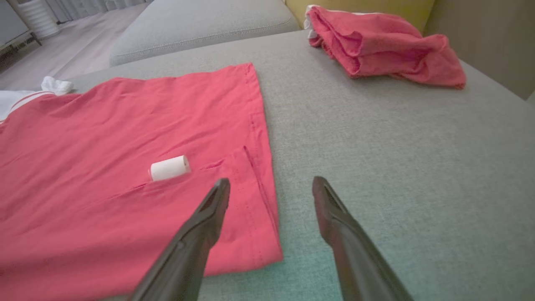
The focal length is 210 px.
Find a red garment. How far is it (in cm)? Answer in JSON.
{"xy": [376, 44], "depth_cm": 19.4}
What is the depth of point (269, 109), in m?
0.216
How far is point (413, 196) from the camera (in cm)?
15.1
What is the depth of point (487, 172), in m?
0.157
